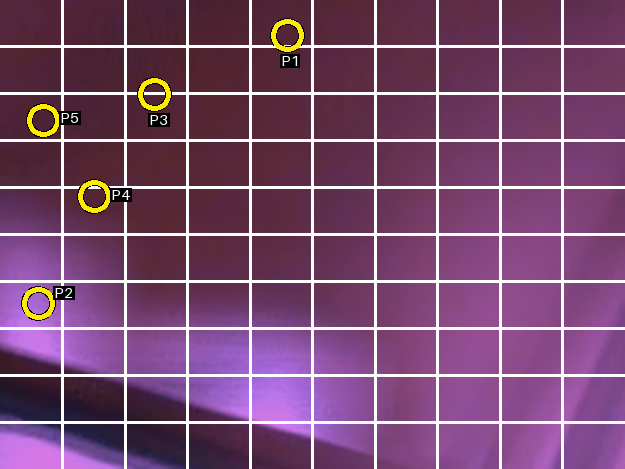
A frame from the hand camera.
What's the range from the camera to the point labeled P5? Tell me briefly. Around 74 millimetres.
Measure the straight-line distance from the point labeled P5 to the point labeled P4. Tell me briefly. roughly 8 millimetres
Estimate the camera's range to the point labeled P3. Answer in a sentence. The camera is 75 millimetres from the point labeled P3.
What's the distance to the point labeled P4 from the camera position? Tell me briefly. 77 millimetres.
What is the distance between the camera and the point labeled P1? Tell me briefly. Estimated at 74 millimetres.
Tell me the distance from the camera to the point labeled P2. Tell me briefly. Maybe 80 millimetres.
